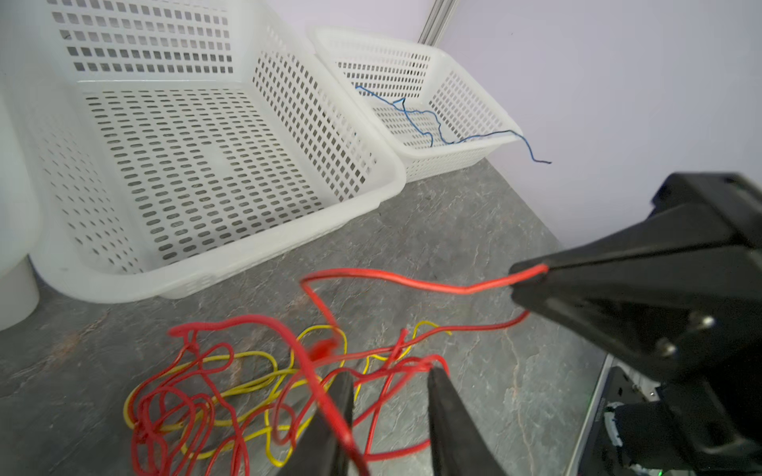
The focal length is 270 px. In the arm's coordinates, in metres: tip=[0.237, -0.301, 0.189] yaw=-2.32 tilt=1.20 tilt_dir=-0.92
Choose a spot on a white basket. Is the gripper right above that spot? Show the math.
White basket: at (202, 151)
Where the gripper would land: (297, 438)
Gap right in the picture ≈ -0.162 m
Gap up in the picture ≈ 0.252 m
Picture right, in the arm's axes = (cos(yaw), sin(yaw)) = (cos(-2.32), sin(-2.32)) = (-0.681, -0.732)
Picture up, in the arm's axes = (-sin(yaw), cos(yaw)) = (0.732, -0.681)
Move = gap right · picture right + gap up · picture up = -0.162 · (-0.681, -0.732) + 0.252 · (0.732, -0.681) = (0.295, -0.053) m
Goal = tip + move = (0.237, -0.301) + (0.295, -0.053) = (0.532, -0.354) m
Distance to move = √(0.295² + (-0.053)²) = 0.300 m
Lined up (within 0.02 m)? 0.300 ≥ 0.02, so no
